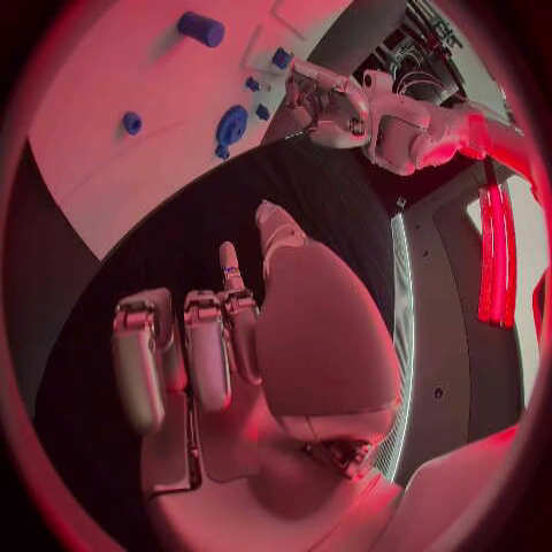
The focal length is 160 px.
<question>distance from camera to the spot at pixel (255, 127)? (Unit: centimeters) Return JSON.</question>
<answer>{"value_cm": 26.8}</answer>
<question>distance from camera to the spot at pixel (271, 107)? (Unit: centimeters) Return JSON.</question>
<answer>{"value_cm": 25.0}</answer>
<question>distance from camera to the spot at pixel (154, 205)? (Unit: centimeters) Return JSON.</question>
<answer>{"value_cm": 18.6}</answer>
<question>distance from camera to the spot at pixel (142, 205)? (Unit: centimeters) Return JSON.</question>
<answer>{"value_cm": 16.0}</answer>
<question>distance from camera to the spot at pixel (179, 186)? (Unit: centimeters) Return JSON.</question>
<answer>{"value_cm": 21.5}</answer>
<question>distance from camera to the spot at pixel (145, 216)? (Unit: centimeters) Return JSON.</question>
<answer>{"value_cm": 18.2}</answer>
